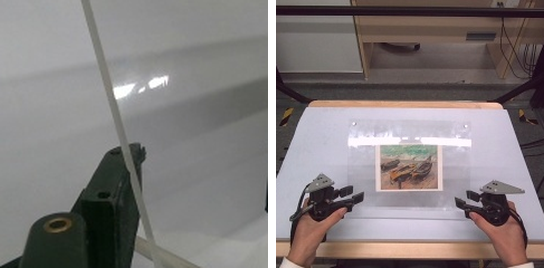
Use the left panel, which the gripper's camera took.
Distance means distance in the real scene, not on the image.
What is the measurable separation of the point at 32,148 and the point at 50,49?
0.253 ft

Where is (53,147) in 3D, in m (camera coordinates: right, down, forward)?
(-0.045, 0.008, 0.191)

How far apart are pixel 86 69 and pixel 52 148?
0.063 metres

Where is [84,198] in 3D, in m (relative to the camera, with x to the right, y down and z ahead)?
(-0.011, 0.015, 0.074)

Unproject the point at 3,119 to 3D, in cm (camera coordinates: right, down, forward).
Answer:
(-7.1, -0.8, 18.5)

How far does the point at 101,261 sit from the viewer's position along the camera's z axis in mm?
73

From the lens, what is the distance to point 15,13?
9.72 inches

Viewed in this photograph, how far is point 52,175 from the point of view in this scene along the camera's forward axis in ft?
0.619

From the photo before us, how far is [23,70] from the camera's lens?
0.211 m

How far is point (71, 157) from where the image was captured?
194mm

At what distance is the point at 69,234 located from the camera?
6.7 centimetres

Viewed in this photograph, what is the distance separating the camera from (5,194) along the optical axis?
181 mm

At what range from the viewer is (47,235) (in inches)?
2.65

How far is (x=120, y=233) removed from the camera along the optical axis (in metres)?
0.074
